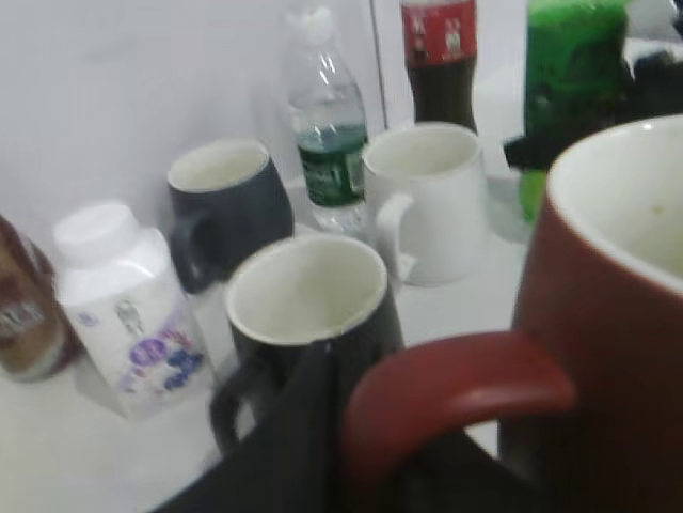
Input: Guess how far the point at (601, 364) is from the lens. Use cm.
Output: About 6.2 cm
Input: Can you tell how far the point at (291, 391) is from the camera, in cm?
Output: About 9.3 cm
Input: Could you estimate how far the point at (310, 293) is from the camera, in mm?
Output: About 297 mm
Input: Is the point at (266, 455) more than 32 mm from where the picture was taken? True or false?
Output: True
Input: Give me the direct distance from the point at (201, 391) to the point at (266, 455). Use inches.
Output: About 10.3 in
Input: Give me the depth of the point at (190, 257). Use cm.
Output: About 36.0 cm
